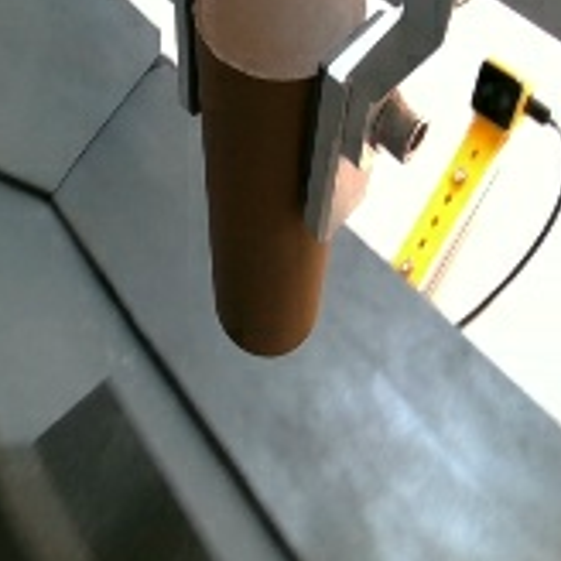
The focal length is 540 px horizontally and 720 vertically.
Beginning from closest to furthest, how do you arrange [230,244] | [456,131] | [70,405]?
[230,244]
[70,405]
[456,131]

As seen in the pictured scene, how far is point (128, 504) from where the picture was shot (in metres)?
0.221

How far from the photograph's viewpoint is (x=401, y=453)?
0.371 m

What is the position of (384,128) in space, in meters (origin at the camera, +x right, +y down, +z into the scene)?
(0.021, -0.024, 0.112)

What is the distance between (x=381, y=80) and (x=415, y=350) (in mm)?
332

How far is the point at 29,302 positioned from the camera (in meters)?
0.333

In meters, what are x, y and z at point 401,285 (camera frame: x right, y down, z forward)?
(0.100, 0.003, 0.457)

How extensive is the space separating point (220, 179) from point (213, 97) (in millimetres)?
20

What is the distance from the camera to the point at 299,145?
0.125 m

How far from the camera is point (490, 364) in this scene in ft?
1.383

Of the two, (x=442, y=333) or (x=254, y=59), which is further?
(x=442, y=333)

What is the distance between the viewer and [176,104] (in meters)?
0.571

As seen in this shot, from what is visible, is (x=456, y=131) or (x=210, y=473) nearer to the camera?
(x=210, y=473)

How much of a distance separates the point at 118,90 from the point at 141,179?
0.380 ft

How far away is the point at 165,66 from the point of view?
0.618m

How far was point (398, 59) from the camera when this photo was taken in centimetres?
10.4

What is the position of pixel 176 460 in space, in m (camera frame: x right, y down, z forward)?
(-0.064, 0.082, 0.325)

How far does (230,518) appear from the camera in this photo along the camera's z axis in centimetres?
32.3

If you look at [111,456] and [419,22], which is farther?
[111,456]

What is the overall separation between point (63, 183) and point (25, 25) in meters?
0.112

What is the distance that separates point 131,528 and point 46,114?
35.8 centimetres

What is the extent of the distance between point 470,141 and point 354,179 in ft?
1.392

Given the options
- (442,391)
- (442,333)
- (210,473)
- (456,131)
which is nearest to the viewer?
(210,473)
